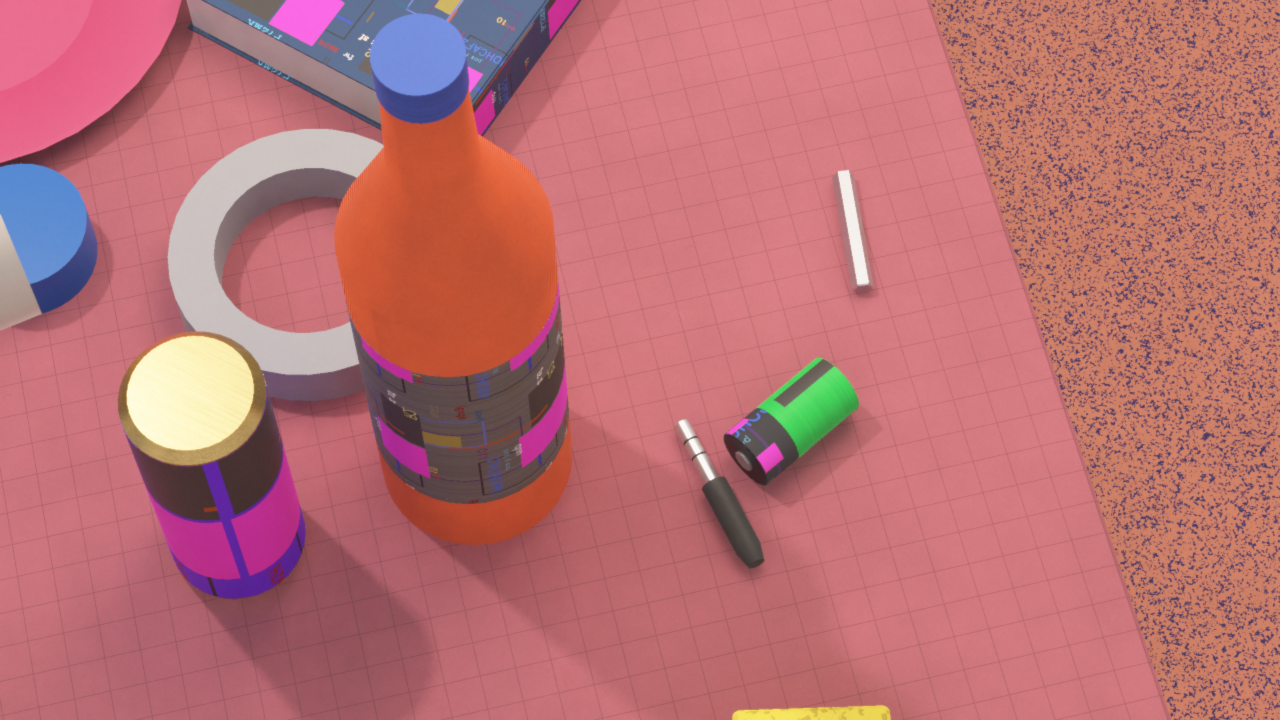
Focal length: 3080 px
(1) What distance separates point x=166, y=276 from the bottle seen at x=454, y=302 in centimeters? Answer in a sentence.
Solution: That's roughly 26.5 cm.
(2) Estimate the camera's range to the bottle seen at x=454, y=302. Give it in centimeters. Answer in a sentence.
Solution: It's 103.9 cm away.
(3) how far the can seen at x=213, y=463 from the battery seen at x=791, y=421
Give it in centimeters. Answer in a sentence.
Solution: My estimate is 24.1 cm.
(4) How much distance separates the camera from the can seen at x=213, y=463 in centimeters? Tell me briefly.
Solution: Somewhere near 108.9 cm.
(5) How far does the camera sit from the battery seen at x=791, y=421 in centimeters? Tell me briefly.
Solution: Estimated at 120.7 cm.
(6) Give the depth of point x=771, y=356 relative to the camera. Give it in centimeters. Tell me briefly.
Solution: 124.8 cm.
(7) Can you tell how far point x=166, y=276 is from the camera in centimeters? Answer in a sentence.
Solution: The camera is 126.8 cm from point x=166, y=276.
(8) How far is point x=42, y=52 away from point x=435, y=346 in centimeters? Tell me briefly.
Solution: approx 33.9 cm
